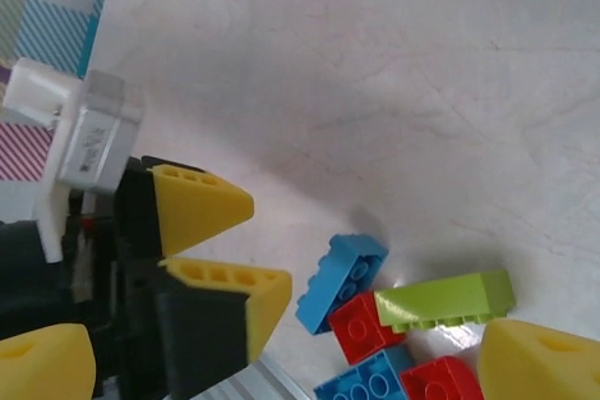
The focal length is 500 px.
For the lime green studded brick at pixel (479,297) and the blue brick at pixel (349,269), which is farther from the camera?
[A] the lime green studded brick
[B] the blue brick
B

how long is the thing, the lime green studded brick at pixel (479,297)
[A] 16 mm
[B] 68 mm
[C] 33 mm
B

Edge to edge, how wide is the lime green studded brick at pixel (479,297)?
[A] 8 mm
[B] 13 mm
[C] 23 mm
C

